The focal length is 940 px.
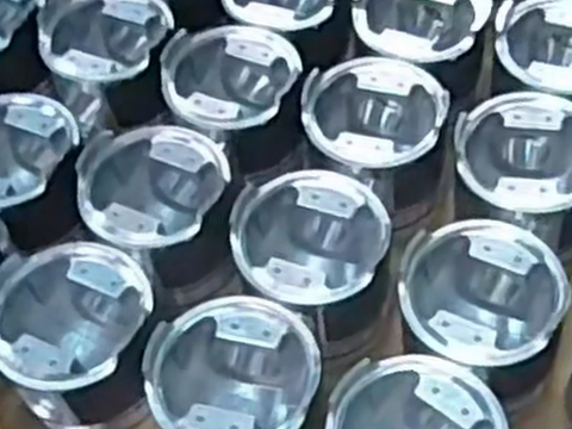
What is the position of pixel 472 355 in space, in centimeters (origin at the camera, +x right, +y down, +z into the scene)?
(10.8, 8.2, 53.9)

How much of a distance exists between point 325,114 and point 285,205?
0.307 feet

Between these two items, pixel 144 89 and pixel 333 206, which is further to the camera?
pixel 144 89

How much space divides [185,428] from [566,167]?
1.046ft

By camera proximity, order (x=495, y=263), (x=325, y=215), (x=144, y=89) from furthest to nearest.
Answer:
(x=144, y=89) > (x=325, y=215) > (x=495, y=263)

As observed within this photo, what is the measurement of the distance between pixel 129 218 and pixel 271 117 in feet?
0.40

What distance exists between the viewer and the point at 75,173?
2.065 ft

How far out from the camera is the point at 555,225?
601 millimetres

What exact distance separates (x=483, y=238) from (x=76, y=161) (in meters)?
0.27

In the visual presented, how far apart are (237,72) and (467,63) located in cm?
17.4

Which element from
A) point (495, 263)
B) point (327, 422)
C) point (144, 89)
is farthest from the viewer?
point (144, 89)

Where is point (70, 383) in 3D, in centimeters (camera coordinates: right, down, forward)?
(-12.5, 9.8, 55.6)

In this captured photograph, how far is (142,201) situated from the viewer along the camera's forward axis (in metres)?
0.68

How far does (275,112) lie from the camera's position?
64.9 centimetres

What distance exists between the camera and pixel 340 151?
25.14 inches

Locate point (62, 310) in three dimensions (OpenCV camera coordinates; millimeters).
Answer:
(-147, 63, 627)

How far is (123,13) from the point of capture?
73.9 cm

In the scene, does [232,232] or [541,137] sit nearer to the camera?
[232,232]

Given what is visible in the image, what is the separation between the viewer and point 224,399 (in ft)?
1.94

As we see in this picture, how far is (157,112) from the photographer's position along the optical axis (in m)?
0.72

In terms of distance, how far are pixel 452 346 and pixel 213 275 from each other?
18.9 centimetres

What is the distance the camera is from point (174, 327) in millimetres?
555
